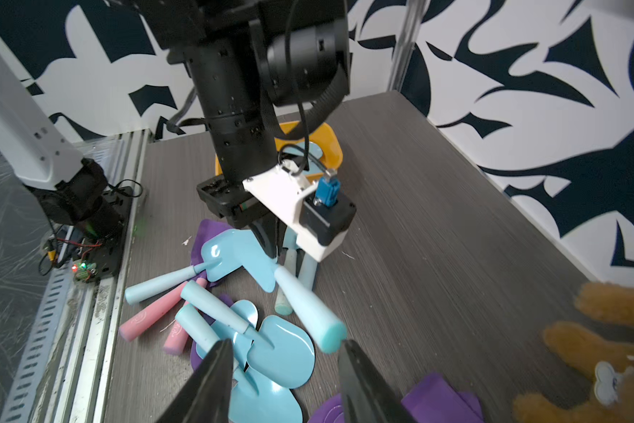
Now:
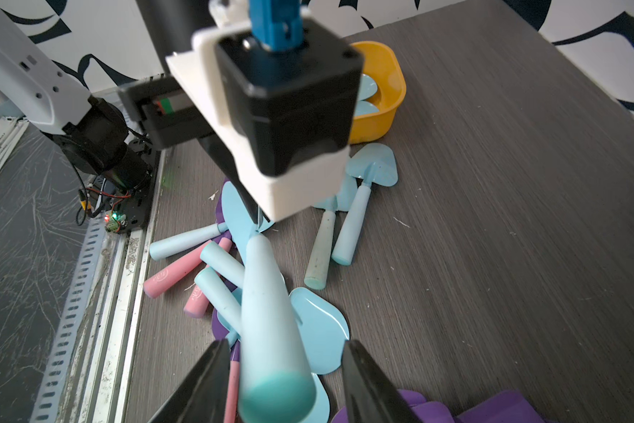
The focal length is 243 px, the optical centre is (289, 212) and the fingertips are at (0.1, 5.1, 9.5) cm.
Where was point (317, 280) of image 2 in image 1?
[286, 306]
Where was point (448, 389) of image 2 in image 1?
[392, 383]
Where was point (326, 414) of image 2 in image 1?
[300, 422]
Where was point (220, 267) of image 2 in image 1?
[199, 303]
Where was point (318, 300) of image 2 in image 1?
[287, 324]
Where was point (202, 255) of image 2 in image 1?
[182, 293]
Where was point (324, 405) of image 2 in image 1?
[298, 415]
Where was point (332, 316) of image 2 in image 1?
[298, 336]
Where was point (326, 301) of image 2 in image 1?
[293, 324]
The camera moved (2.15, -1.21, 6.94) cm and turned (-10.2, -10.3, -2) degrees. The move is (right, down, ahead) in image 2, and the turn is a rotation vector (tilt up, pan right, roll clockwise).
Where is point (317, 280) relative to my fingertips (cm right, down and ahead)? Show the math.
Same point in image 1: (286, 306)
Lens distortion: small, but non-square pixels can throw off triangulation
Depth ≈ 27.4 cm
Right of the camera ≈ 3.2 cm
Down from the camera ≈ 7.1 cm
From the fingertips = (right, down, depth) - fingertips = (3.2, 7.1, 27.4) - (0.1, 5.1, 9.5) = (3.1, 2.0, 17.9) cm
Between the fingers? no
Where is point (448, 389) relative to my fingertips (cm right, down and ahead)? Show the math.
Same point in image 1: (392, 383)
Lens distortion: small
With the camera's turn undone = (392, 383) rotated by (10.2, 10.3, 2) degrees = (428, 341)
Disparity in y = 341 - 389 = -48 px
Pixels from centre = 341 - 212 = 129 px
Depth = (focal length × move down - pixels from centre × move ahead) / disparity = (243 × (-1.21) - 129 × 6.94) / (-48) = (-294.03 - 895.26) / (-48) = -1189.29 / (-48) = 24.8 cm
Right of the camera ≈ 16.3 cm
Down from the camera ≈ 16.8 cm
From the fingertips = (right, down, depth) - fingertips = (16.3, 16.8, 24.8) - (0.1, 5.1, 9.5) = (16.2, 11.7, 15.3) cm
Between the fingers? no
